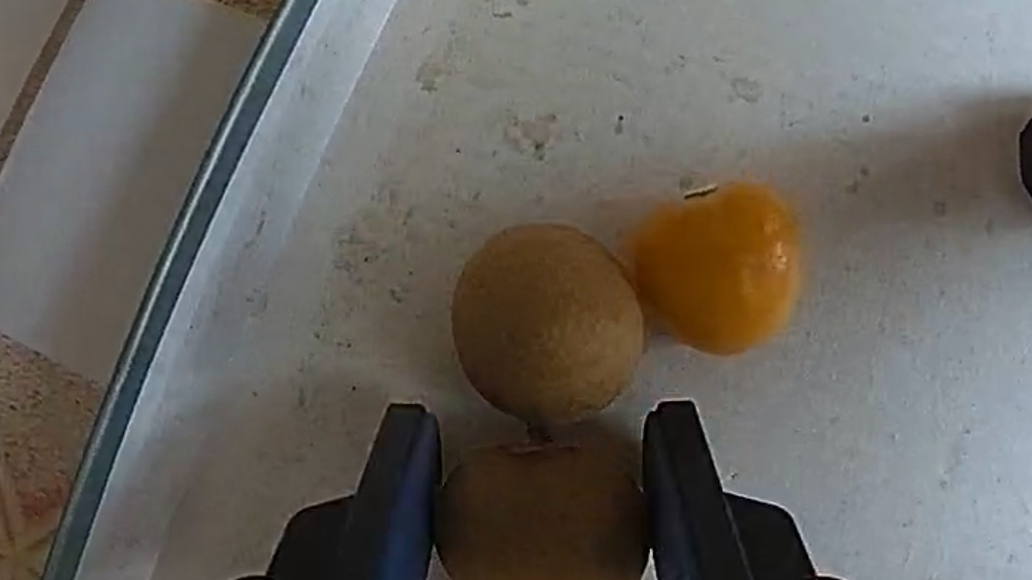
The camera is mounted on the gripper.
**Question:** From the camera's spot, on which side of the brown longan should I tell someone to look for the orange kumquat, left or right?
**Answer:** right

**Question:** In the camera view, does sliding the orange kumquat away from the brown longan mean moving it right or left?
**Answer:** right

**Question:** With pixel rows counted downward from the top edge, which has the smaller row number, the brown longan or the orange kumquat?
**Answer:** the orange kumquat

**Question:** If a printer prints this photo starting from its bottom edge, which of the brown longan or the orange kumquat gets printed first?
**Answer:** the brown longan

